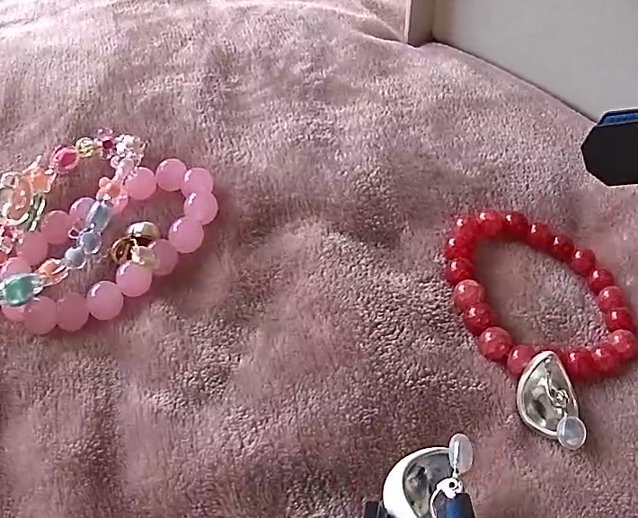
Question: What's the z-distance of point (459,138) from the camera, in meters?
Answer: The camera sees point (459,138) at a depth of 0.22 meters.

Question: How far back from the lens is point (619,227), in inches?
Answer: The z-distance from the camera to point (619,227) is 8 inches.

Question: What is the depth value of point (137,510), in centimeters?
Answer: The distance from the camera to point (137,510) is 12 centimeters.

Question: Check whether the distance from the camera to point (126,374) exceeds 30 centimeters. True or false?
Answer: false

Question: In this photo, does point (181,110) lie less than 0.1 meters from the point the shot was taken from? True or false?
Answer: false

